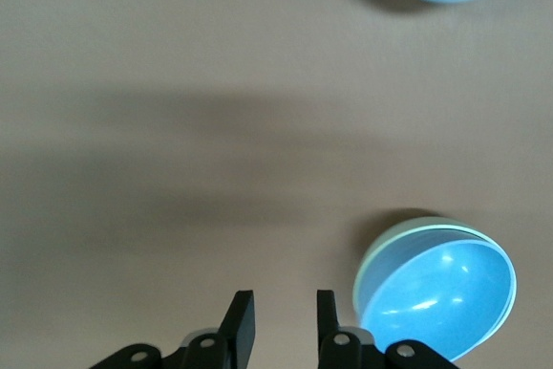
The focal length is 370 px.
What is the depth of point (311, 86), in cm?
31.0
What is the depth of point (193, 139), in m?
0.323
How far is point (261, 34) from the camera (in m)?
0.297
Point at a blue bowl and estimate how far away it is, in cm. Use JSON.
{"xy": [439, 296], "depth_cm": 33.9}
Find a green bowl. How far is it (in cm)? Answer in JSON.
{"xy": [374, 269], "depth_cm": 29.2}
